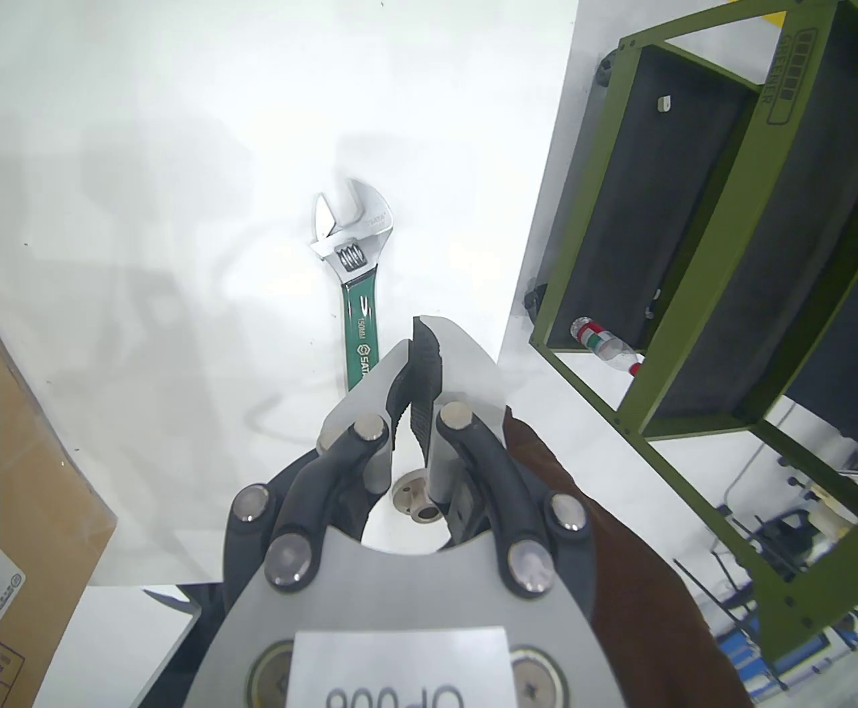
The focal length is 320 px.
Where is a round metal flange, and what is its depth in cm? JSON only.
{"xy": [409, 495], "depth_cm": 26.7}
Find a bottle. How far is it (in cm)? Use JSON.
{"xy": [608, 347], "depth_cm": 74.5}
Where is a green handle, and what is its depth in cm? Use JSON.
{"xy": [358, 296], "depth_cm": 17.4}
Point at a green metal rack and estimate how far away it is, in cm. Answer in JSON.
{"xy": [722, 202], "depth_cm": 40.0}
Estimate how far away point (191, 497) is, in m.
0.242
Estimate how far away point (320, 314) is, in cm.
18.3
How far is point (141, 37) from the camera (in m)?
0.111
